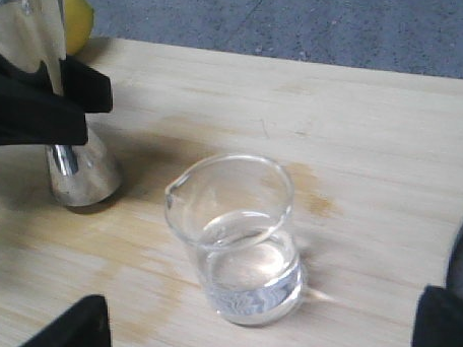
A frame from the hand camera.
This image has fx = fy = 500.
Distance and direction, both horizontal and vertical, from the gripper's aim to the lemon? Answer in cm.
I'd say 13.6 cm left and 6.5 cm up.

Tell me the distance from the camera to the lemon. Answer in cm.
Somewhere near 37.1 cm.

